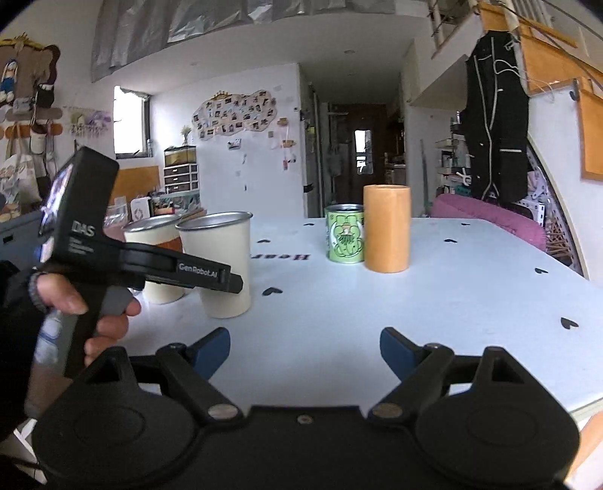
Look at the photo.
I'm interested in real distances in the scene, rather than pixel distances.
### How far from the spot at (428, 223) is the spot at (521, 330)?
0.49 m

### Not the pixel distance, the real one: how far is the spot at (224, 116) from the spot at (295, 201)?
1.17 m

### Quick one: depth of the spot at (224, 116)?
2.49 m

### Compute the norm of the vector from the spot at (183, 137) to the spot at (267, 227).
2.57 m

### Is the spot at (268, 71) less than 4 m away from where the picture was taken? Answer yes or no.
yes

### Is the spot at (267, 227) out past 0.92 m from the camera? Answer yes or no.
no

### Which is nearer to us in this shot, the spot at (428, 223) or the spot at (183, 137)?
the spot at (428, 223)

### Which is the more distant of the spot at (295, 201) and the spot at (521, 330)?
the spot at (295, 201)

